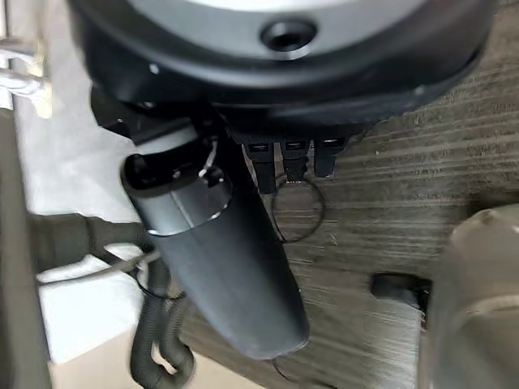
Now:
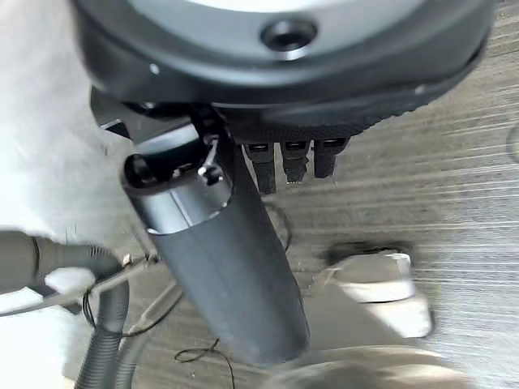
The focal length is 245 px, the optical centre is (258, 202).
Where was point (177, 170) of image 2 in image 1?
on the gripper
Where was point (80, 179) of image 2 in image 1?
hidden
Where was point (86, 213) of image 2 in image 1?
hidden
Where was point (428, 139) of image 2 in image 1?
[504, 89]
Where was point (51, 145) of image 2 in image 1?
hidden
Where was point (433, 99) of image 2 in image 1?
on the gripper
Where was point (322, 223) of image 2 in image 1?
[367, 185]
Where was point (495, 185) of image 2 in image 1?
out of view
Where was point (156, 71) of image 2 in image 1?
on the gripper
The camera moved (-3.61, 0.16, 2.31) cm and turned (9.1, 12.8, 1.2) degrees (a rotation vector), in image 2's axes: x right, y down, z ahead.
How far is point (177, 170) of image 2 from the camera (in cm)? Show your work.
Same point in image 1: it moves with the camera, so can't triangulate
Depth by eye ≈ 6.8 cm
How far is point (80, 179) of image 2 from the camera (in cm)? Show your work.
Same point in image 1: hidden, so can't triangulate
Depth by eye ≈ 101.3 cm
